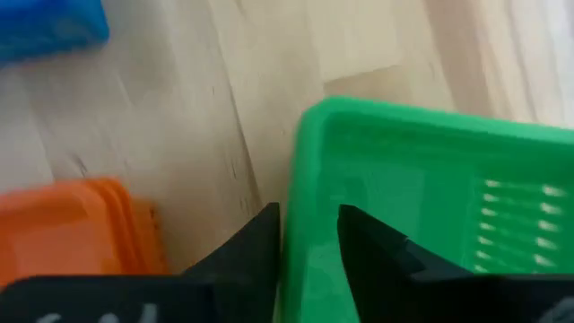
<question>Toward which side of the frame must the green basket near (461, 178) be moved to get to the blue basket near (73, 28)? Say left or right.</question>
<answer>Left.</answer>
<question>Tell me whether the blue basket near (73, 28) needs to go down or up in the image to reach the green basket near (461, 178).</question>
<answer>Down.</answer>
